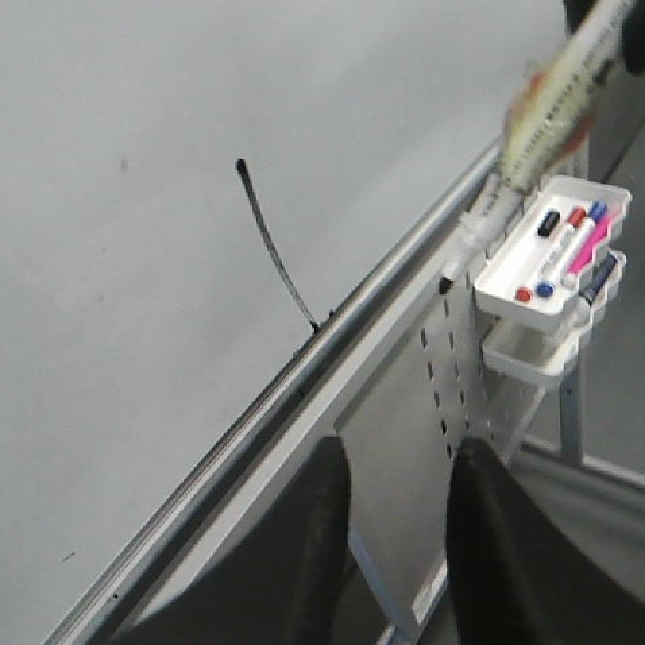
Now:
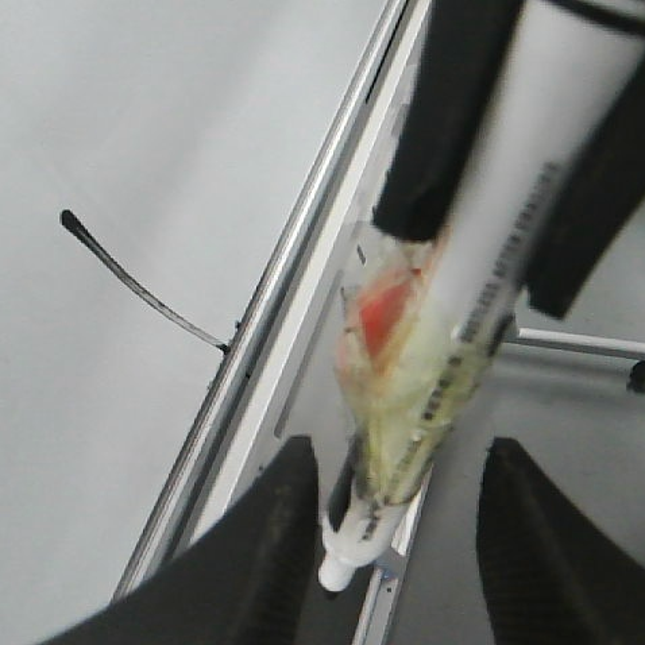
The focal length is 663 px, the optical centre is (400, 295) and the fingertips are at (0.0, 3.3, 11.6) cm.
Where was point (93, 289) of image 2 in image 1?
[240, 230]
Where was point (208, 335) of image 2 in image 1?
[306, 309]
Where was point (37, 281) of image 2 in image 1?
[205, 202]
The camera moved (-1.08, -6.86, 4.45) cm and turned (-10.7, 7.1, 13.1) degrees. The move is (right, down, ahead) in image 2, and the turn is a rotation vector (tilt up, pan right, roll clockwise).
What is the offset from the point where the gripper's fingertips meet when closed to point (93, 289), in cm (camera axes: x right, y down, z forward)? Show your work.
Same point in image 1: (240, 230)
Lens distortion: small
Corrected for the turn = (240, 230) rotated by (10.7, -7.1, -13.1) degrees = (117, 148)
Shift in y = 148 - 289 = -141 px
Pixels from centre = 148 - 295 = -147 px
Depth = (focal length * move down - pixels from centre * move ahead) / shift = (663 * (-6.86) - (-147) * 4.45) / (-141) = (-4548.18 - (-654.15)) / (-141) = -3894.03 / (-141) = 27.6 cm
Right of the camera = (x - centre x) * depth / focal length = (93 - 400) * 27.6 / 663 = -12.8 cm
Down from the camera = (y - centre y) * depth / focal length = (289 - 295) * 27.6 / 663 = -0.2 cm
From the fingertips = (right, down, depth) - fingertips = (-12.8, -0.2, 27.6) - (0.0, 3.3, 11.6) = (-12.8, -3.5, 16.0) cm
Would closing now pinch that exact spot? no
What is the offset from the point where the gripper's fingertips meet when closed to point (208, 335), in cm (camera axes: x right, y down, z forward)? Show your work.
Same point in image 1: (306, 309)
Lens distortion: small
Corrected for the turn = (306, 309) rotated by (10.7, -7.1, -13.1) degrees = (211, 215)
Shift in y = 215 - 335 = -120 px
Pixels from centre = 215 - 295 = -80 px
Depth = (focal length * move down - pixels from centre * move ahead) / shift = (663 * (-6.86) - (-80) * 4.45) / (-120) = (-4548.18 - (-356)) / (-120) = -4192.18 / (-120) = 34.9 cm
Right of the camera = (x - centre x) * depth / focal length = (208 - 400) * 34.9 / 663 = -10.1 cm
Down from the camera = (y - centre y) * depth / focal length = (335 - 295) * 34.9 / 663 = 2.1 cm
From the fingertips = (right, down, depth) - fingertips = (-10.1, 2.1, 34.9) - (0.0, 3.3, 11.6) = (-10.1, -1.2, 23.3) cm
Would closing now pinch that exact spot? no
